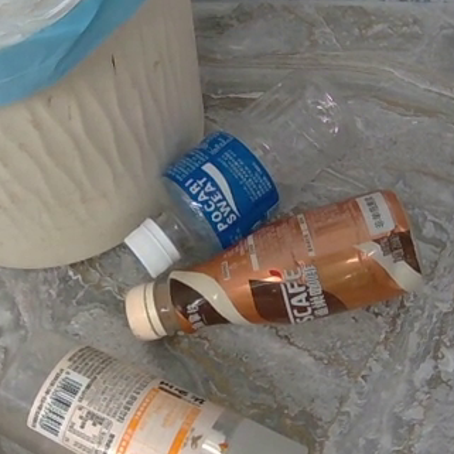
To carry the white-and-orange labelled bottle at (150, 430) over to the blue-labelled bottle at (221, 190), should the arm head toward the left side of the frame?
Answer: no
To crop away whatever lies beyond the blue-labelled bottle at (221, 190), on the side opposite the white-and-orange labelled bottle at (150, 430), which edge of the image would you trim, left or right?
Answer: right
